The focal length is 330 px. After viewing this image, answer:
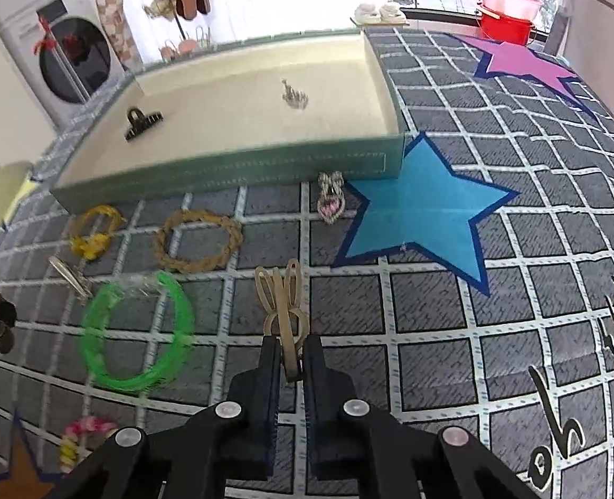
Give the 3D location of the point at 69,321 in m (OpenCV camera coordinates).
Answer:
(-0.165, 0.049, 0.179)

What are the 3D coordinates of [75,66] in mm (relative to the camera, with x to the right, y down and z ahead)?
(-1119, -931, 1106)

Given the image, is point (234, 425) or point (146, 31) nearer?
point (234, 425)

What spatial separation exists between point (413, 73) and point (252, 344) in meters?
0.302

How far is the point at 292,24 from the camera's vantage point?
152.2cm

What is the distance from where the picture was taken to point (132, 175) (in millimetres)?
207

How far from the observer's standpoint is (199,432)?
0.201 feet

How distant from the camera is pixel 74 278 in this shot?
0.194m

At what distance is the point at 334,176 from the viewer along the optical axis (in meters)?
0.197

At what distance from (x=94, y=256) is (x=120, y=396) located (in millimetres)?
110

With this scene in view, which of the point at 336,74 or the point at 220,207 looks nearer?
the point at 220,207

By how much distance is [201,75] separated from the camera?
0.334m

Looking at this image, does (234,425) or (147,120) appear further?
(147,120)

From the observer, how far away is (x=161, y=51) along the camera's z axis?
1448 mm

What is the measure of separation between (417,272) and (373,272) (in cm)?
2.5

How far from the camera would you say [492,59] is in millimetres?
308

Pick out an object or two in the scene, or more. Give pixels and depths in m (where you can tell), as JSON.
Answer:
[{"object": "pink heart brooch", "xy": [331, 200], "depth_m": 0.195}, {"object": "beige hair clip", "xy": [281, 306], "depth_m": 0.136}, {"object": "pastel bead bracelet", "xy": [78, 435]}]

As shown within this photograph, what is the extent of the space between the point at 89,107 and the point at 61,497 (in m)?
0.528
